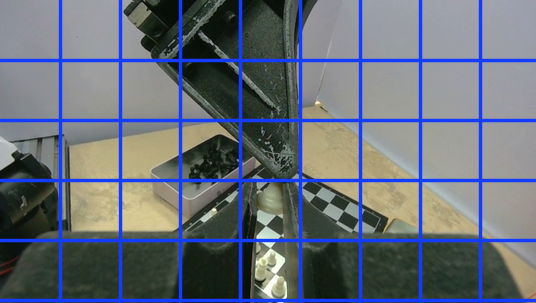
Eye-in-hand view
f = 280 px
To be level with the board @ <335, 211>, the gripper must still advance 16cm.
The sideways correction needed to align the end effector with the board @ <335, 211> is 12cm right.
